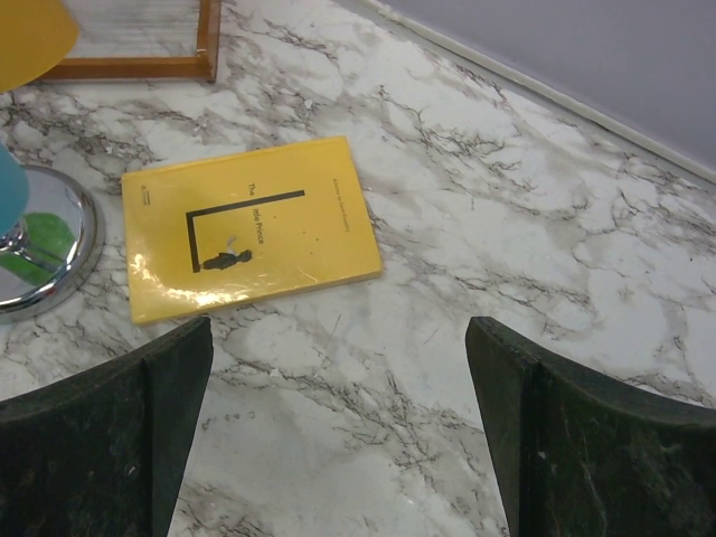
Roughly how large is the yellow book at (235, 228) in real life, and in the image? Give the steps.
Physical size: about 21.7 cm
Edge pixels: (126, 250), (365, 204)
Size in pixels = sqrt((365 - 126)^2 + (250 - 204)^2) = 243 px
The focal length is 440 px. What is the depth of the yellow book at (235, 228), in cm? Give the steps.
Distance = focal length * physical size / size in pixels = 440 * 21.7 / 243 = 39.3 cm
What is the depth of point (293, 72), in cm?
48.3
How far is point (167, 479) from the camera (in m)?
0.112
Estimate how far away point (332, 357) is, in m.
0.373
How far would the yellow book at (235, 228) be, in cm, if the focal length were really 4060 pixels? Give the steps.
Distance = focal length * physical size / size in pixels = 4060 * 21.7 / 243 = 362.6 cm
